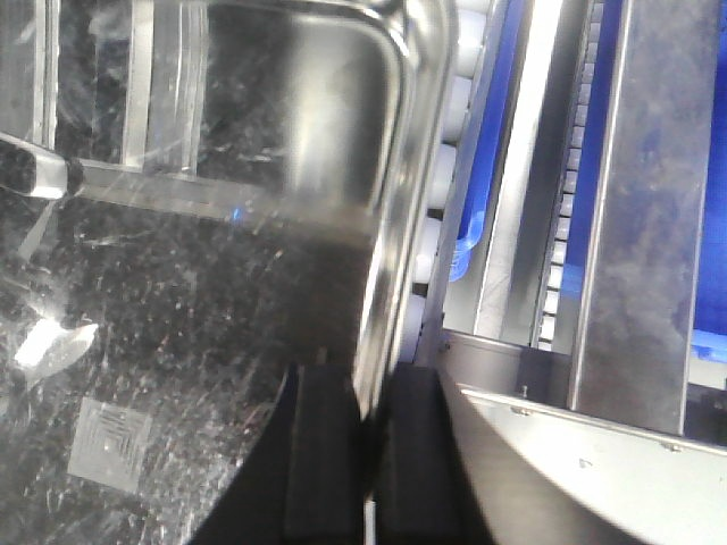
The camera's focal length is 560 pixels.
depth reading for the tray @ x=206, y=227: 16.7 cm
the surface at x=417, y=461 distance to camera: 8.3 cm
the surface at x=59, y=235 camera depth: 17.6 cm
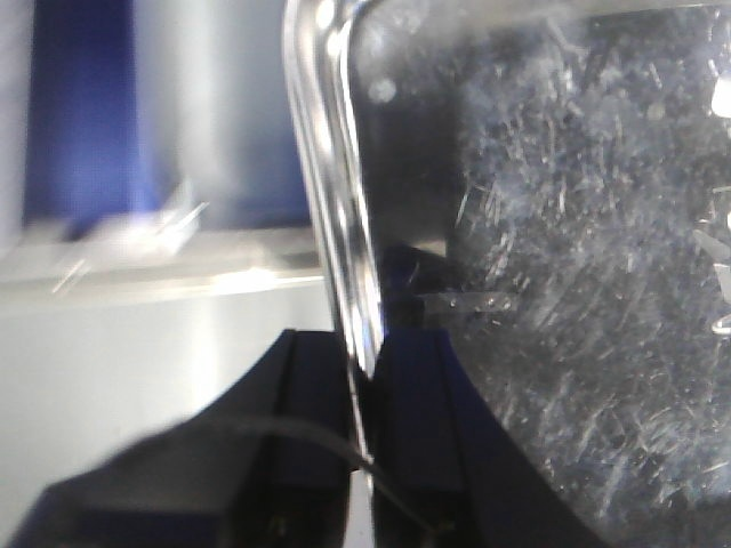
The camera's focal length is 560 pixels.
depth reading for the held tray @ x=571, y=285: 15.8 cm
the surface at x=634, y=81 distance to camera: 15.0 cm
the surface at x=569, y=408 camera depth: 16.3 cm
